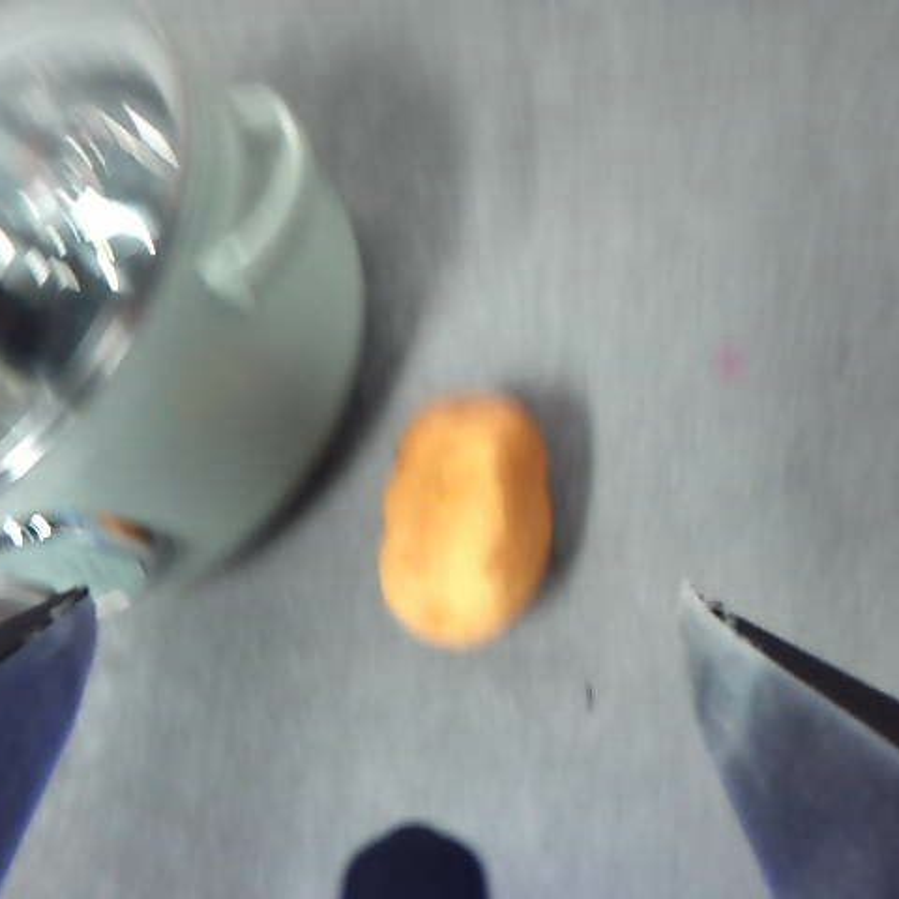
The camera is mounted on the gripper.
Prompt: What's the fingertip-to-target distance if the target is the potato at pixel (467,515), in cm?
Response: 15.3

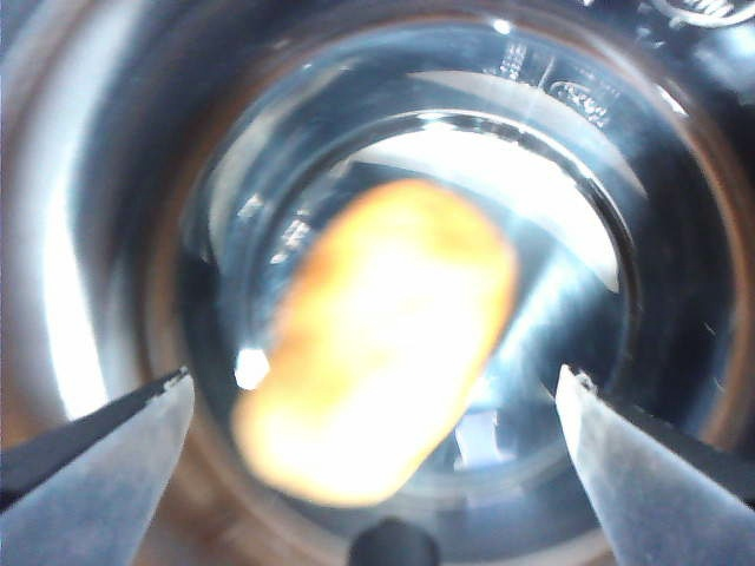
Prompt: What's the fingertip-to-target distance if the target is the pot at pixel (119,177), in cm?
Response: 10.0

